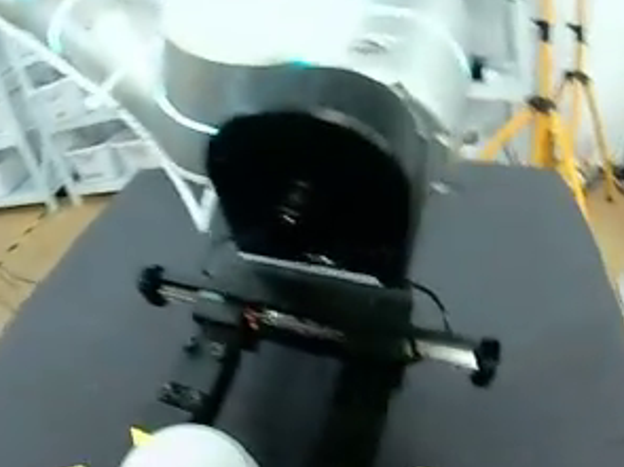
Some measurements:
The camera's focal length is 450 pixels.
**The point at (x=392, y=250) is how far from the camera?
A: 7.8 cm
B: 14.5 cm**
B: 14.5 cm

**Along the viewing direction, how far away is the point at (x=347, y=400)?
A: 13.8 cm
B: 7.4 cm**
A: 13.8 cm

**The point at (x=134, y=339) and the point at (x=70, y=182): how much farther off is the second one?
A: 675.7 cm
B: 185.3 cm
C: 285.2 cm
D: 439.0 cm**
B: 185.3 cm

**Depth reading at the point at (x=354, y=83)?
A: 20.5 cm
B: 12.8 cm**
B: 12.8 cm

